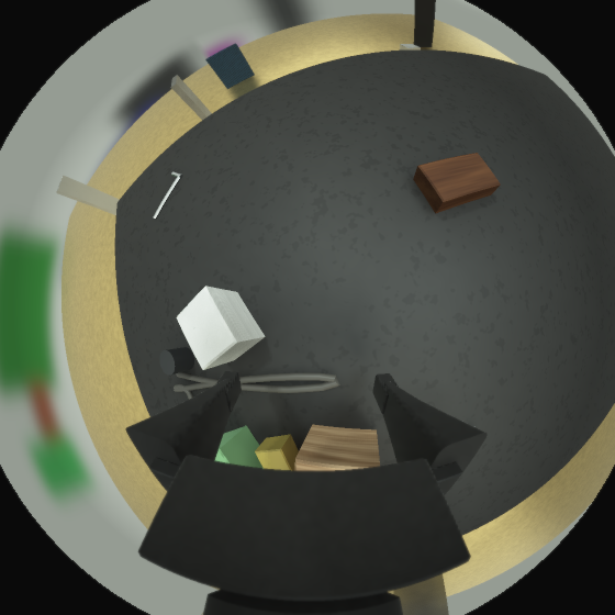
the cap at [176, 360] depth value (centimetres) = 15.4
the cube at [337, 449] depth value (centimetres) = 11.3
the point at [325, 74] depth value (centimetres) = 16.0
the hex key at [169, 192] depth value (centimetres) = 19.6
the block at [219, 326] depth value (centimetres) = 12.2
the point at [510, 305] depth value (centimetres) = 11.5
